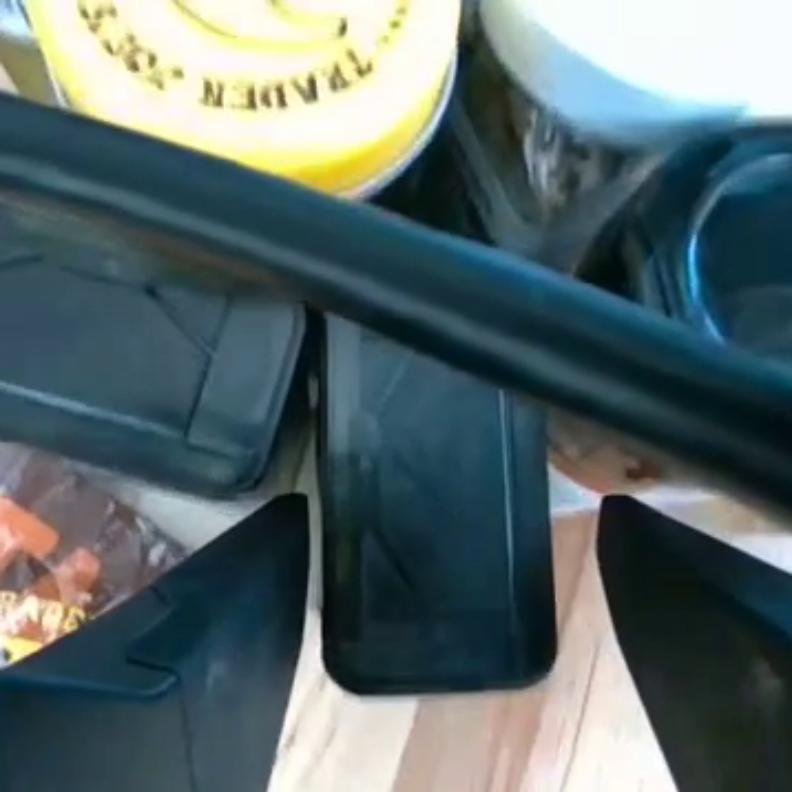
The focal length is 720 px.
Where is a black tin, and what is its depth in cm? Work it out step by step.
Location: (432, 509)
Opposite edges: (324, 506), (547, 500)
Size in pixels = sqrt((547 - 324)**2 + (506 - 500)**2) = 223 px
Physical size ~ 3.0 cm
Depth = focal length * physical size / size in pixels = 720 * 3.0 / 223 = 9.7 cm
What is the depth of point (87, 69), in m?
0.074
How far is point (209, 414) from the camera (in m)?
0.091
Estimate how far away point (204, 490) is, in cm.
9.2
